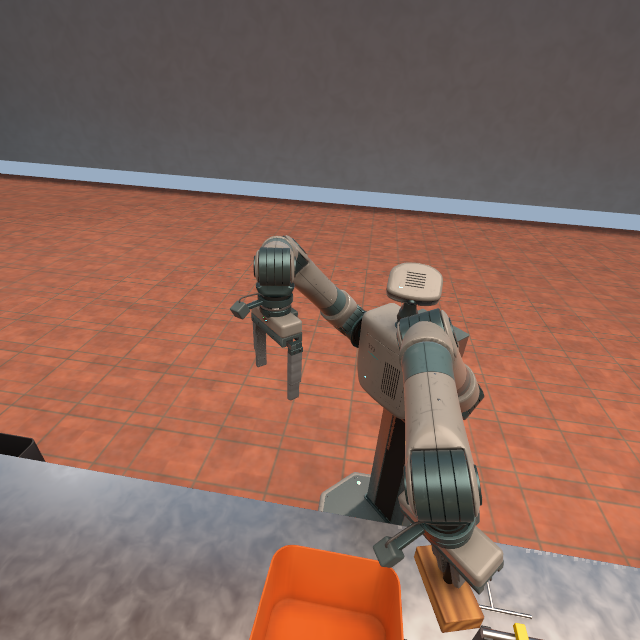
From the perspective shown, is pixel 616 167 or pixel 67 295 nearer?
pixel 67 295

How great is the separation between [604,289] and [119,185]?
9.25 m

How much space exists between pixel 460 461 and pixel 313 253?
5162 millimetres

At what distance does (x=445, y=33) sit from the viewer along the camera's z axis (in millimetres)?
7549

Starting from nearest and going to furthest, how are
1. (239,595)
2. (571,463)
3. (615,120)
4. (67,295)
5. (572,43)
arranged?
(239,595), (571,463), (67,295), (572,43), (615,120)

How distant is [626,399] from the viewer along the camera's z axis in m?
3.05

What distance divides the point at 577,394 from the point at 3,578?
3642 mm

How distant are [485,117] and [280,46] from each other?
15.588 feet

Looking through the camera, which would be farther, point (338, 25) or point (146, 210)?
point (338, 25)

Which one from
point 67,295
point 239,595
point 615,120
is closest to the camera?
point 239,595

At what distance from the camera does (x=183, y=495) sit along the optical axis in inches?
49.30

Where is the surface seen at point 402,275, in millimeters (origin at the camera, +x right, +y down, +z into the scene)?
(232, -125, 1042)

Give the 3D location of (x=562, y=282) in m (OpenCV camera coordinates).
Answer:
(3.251, -0.503, 4.977)

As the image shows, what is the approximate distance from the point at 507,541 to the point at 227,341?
2582mm

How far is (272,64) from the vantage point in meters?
8.28

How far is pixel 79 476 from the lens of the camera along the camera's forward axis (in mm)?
1293

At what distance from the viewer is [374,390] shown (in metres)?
1.27

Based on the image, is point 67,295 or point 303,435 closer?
point 303,435

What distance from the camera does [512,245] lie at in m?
6.14

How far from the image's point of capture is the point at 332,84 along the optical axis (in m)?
8.30

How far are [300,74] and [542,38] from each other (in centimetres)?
493.8

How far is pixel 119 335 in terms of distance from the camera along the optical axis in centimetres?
346.9

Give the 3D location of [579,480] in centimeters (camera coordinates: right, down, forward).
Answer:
(166.1, 102.7, 237.6)
